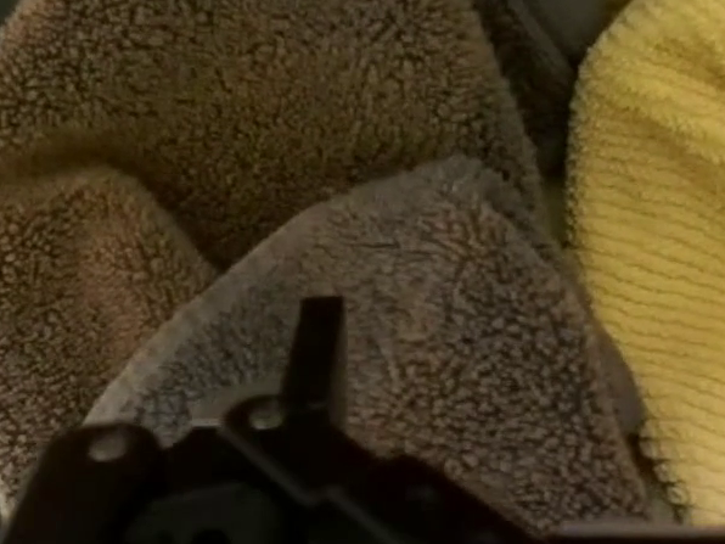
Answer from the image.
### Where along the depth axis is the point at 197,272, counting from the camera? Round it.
25 centimeters

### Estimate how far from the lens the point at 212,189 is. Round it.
25 centimeters

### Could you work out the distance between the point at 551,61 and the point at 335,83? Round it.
7 centimeters

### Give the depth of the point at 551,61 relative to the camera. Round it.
26 centimeters

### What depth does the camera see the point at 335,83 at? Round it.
23 centimeters

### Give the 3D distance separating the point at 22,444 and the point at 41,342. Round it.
3 centimeters

